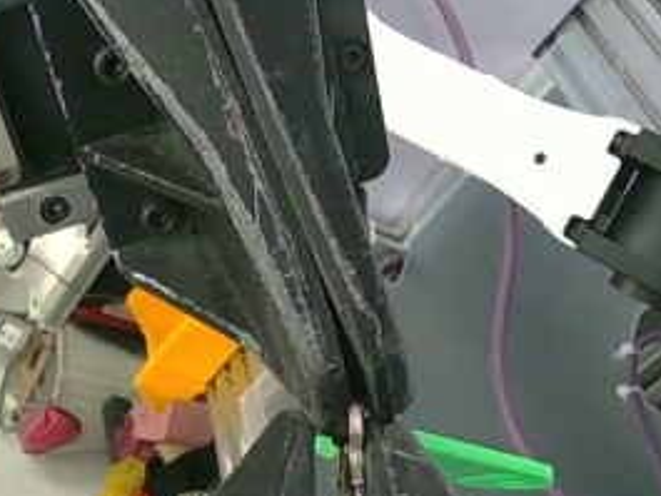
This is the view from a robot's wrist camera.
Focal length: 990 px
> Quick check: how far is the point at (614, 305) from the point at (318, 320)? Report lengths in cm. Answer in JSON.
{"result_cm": 53.8}
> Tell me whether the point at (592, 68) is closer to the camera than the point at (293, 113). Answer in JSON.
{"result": false}
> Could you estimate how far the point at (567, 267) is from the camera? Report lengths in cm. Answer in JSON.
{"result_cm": 68.0}
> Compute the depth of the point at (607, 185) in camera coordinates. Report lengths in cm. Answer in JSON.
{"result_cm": 47.5}
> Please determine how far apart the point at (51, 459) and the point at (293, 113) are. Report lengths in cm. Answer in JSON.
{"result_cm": 273.1}
